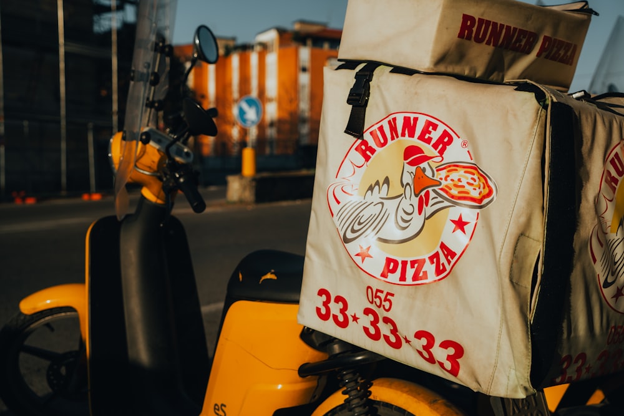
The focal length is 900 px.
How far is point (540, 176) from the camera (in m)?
1.35
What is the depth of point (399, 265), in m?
1.48
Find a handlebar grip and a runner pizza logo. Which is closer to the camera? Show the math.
Handlebar grip: pixel (191, 192), depth ≈ 204.9 cm
Runner pizza logo: pixel (408, 198), depth ≈ 147.8 cm
Compare the depths: 147.8 < 204.9
Closer: runner pizza logo
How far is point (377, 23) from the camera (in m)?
1.54
